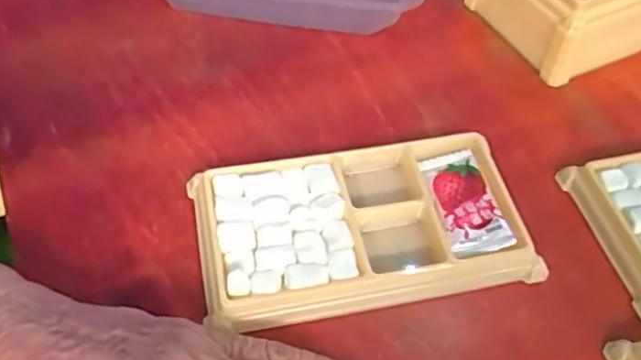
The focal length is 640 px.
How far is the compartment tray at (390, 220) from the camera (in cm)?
26.9
